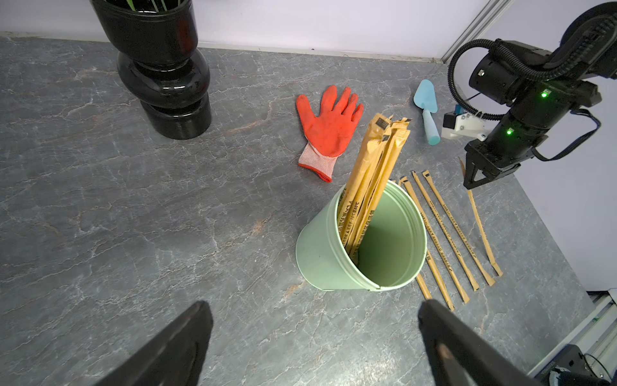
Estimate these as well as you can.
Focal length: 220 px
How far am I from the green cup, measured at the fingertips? about 19.7 cm
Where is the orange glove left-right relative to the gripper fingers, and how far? right 3.6 cm
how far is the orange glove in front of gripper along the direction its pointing about 37.5 cm
